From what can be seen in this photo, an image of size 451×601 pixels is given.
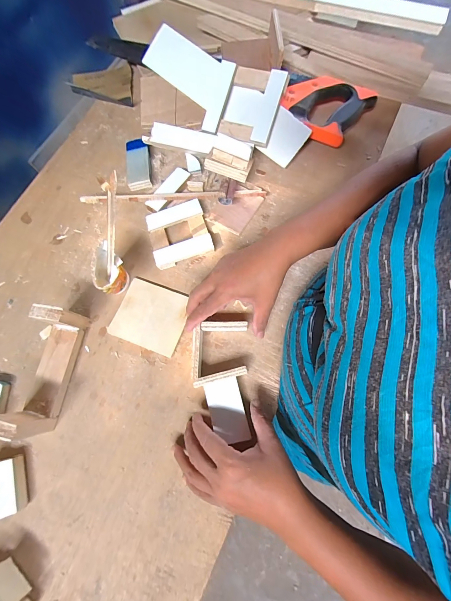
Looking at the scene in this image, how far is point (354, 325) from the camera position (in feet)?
0.719

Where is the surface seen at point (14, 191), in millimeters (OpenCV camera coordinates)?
(-573, -297, 757)

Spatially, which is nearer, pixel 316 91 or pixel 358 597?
pixel 358 597

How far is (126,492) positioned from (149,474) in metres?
0.033

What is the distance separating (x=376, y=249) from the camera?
8.60 inches

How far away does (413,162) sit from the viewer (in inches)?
12.32

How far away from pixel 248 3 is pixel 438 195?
23.82 inches

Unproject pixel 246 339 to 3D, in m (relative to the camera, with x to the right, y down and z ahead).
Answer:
(0.030, 0.056, 0.398)

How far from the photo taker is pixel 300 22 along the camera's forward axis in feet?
1.704

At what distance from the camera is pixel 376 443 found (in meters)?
0.180

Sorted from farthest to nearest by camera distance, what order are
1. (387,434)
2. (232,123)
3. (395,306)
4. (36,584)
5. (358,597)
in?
1. (232,123)
2. (36,584)
3. (358,597)
4. (395,306)
5. (387,434)

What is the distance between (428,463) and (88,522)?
379mm

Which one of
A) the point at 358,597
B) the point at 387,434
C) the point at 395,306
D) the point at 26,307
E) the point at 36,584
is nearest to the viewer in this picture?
the point at 387,434

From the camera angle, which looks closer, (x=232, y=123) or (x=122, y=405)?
(x=122, y=405)

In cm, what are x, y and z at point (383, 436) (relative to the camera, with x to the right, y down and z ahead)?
(10.0, 8.6, 17.6)

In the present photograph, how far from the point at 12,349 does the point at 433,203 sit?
20.26 inches

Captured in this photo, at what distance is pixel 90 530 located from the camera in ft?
1.101

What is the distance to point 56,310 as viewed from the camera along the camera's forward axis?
0.347 meters

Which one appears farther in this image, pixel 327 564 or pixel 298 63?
pixel 298 63

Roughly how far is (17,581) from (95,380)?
8.80 inches

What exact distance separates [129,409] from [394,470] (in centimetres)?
31.1

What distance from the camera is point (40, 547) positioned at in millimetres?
331

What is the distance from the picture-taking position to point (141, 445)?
1.183ft
